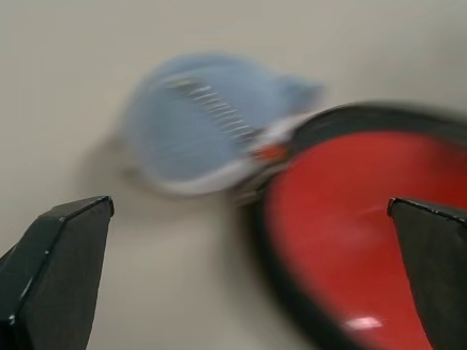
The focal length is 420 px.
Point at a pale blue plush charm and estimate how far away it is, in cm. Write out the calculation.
Pixel: (201, 115)
Opposite edges: (163, 65), (257, 155)
Size in the image = sqrt((257 - 163)^2 + (155 - 65)^2) = 130 px
True size: about 7.2 cm
Depth = focal length * true size / size in the image = 420 * 7.2 / 130 = 23.3 cm
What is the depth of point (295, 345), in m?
0.18
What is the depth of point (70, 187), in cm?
23.8
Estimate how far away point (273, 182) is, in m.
0.23
